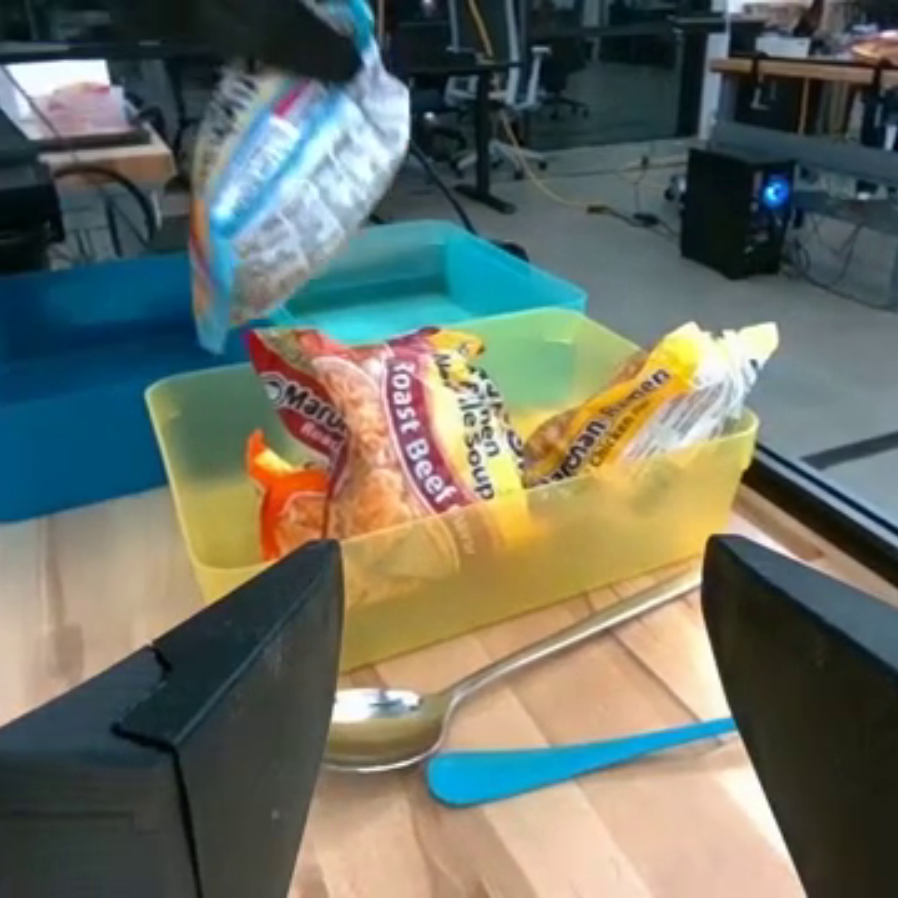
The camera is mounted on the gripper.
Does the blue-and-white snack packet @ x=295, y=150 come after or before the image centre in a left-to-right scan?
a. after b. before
b
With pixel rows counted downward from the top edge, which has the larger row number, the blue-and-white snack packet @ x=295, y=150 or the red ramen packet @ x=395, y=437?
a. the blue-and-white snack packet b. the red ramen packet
b
